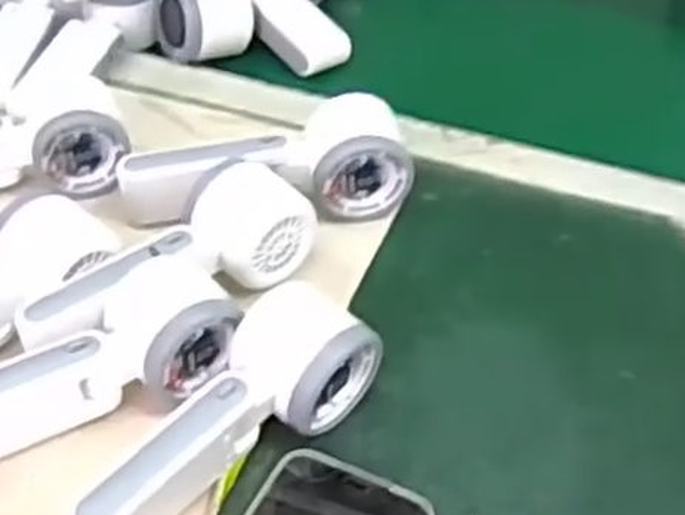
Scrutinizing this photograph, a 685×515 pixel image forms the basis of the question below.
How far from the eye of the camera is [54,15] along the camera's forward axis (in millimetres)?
716

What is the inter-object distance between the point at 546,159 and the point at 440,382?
8.09 inches

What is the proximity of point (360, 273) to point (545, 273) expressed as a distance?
0.106 meters

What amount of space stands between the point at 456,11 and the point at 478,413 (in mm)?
536

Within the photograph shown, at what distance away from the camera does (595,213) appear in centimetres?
61.1

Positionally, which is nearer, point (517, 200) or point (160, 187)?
point (160, 187)

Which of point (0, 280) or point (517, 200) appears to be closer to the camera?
point (0, 280)

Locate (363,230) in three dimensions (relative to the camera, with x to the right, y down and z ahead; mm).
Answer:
(12, -16, 600)

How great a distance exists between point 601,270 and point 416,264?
0.104m

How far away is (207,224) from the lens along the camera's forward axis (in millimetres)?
537

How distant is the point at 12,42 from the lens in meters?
0.700

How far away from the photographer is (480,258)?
23.19 inches

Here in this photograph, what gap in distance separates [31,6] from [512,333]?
1.429ft

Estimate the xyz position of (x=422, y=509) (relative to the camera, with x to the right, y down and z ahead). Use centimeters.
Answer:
(3.6, 11.2, 44.3)

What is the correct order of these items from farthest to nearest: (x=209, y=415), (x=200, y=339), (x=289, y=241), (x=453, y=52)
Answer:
(x=453, y=52)
(x=289, y=241)
(x=200, y=339)
(x=209, y=415)

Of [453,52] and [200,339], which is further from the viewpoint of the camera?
[453,52]

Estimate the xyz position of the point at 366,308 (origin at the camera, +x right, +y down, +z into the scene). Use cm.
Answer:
(1.3, 2.9, 56.0)

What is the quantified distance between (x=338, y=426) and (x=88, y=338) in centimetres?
12.8

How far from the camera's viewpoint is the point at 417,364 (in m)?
0.527

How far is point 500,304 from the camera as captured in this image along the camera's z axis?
56.3cm

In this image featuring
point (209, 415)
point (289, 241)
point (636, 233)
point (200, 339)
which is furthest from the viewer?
point (636, 233)

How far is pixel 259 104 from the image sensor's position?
68.9 cm

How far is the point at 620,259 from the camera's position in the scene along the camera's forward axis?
58.1cm
